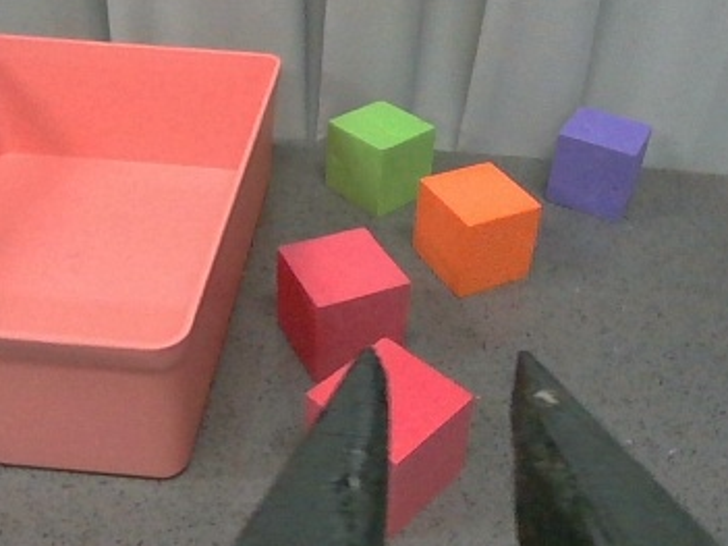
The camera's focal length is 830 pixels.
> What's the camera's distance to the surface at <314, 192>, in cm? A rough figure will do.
66 centimetres
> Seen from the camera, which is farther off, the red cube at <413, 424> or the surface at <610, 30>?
the surface at <610, 30>
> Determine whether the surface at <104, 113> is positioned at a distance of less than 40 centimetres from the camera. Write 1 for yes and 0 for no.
0
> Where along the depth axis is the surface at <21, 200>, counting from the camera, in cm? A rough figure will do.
62 centimetres
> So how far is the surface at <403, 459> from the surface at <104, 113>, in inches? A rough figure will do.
16 inches
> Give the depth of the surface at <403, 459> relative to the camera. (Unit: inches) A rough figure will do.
15 inches
